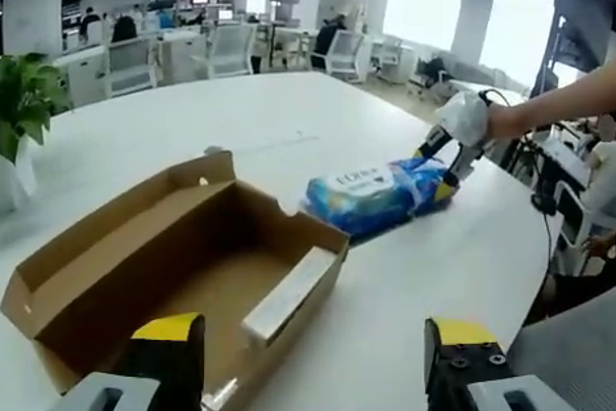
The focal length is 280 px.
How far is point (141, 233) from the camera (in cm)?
26.5
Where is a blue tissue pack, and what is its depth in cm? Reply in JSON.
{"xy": [367, 200], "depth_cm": 36.9}
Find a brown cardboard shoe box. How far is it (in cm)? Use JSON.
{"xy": [192, 240], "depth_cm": 29.2}
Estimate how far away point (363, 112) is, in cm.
83.1
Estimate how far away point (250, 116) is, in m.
0.700
